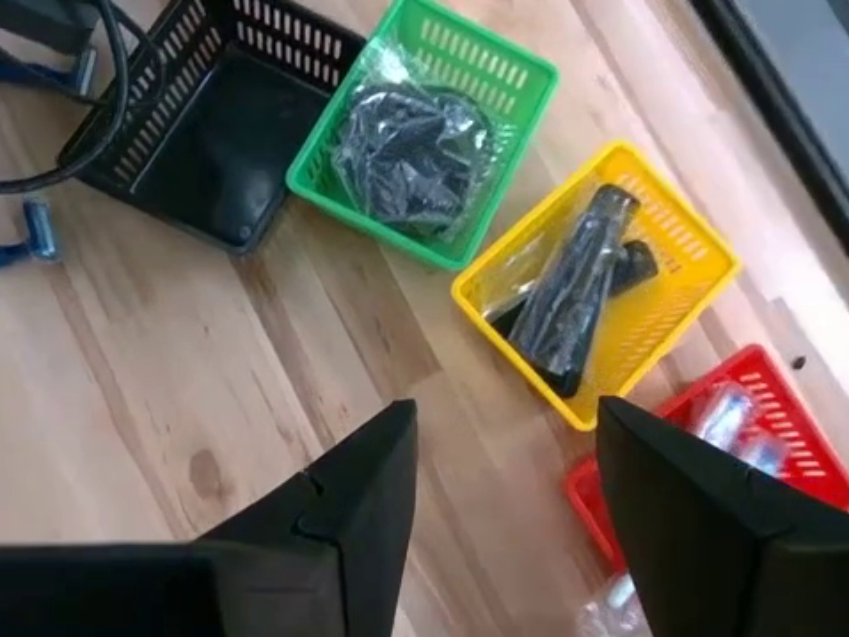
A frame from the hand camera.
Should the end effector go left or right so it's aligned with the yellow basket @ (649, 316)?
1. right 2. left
1

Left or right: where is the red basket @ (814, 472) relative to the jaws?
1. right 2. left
1

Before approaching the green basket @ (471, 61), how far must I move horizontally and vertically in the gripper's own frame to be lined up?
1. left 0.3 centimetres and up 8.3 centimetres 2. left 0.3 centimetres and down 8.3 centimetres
1

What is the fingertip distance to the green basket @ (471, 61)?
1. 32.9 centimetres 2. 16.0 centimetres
1

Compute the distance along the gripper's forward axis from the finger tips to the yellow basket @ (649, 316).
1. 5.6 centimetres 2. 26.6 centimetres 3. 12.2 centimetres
2

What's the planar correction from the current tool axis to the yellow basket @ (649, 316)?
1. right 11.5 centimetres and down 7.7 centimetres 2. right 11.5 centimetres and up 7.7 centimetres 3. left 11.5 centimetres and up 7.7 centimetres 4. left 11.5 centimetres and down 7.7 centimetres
1

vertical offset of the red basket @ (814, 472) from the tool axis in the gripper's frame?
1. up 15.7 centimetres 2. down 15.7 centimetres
2

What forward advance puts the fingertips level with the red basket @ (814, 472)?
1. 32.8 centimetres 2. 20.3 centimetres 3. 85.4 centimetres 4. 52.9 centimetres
2

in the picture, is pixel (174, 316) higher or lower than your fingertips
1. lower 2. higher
2

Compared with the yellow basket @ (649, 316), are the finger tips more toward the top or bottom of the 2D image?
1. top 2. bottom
2

